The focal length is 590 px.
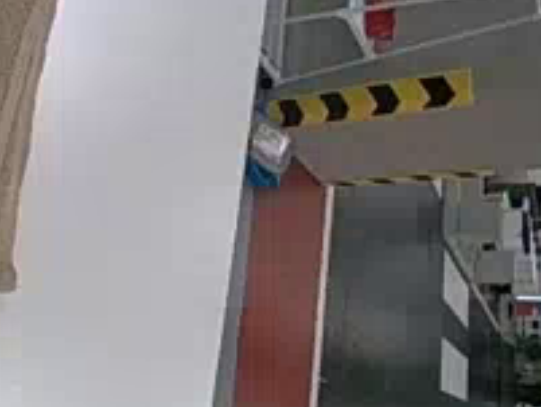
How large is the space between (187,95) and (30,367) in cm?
25.1

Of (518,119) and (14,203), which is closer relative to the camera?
(14,203)

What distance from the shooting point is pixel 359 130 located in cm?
258.3

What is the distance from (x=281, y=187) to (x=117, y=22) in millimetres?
2358

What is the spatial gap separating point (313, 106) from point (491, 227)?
5.185 meters

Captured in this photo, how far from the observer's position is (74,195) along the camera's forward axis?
1.118ft

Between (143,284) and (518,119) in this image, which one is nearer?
(143,284)

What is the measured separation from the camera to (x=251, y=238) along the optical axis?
2.438 metres

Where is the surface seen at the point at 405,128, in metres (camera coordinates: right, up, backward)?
(0.533, 0.303, -2.543)

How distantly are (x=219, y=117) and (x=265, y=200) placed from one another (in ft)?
6.752

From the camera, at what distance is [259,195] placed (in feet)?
8.304

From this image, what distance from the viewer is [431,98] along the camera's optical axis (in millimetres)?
2310

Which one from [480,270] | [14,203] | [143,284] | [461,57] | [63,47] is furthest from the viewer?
[480,270]

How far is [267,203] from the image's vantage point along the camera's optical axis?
8.492 ft

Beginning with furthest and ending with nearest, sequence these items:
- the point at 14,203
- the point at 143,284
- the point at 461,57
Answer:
the point at 461,57 > the point at 143,284 > the point at 14,203

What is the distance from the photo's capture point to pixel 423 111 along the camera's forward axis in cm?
241.4

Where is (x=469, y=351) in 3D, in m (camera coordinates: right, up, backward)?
(2.709, -2.067, -8.514)

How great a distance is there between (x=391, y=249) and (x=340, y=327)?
136.2 cm

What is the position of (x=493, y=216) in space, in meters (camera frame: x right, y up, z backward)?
(2.473, -0.171, -7.115)

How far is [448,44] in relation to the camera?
2.301 metres

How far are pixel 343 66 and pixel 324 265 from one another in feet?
3.962

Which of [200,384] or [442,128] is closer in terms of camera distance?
[200,384]

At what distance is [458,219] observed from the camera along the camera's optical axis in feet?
23.657
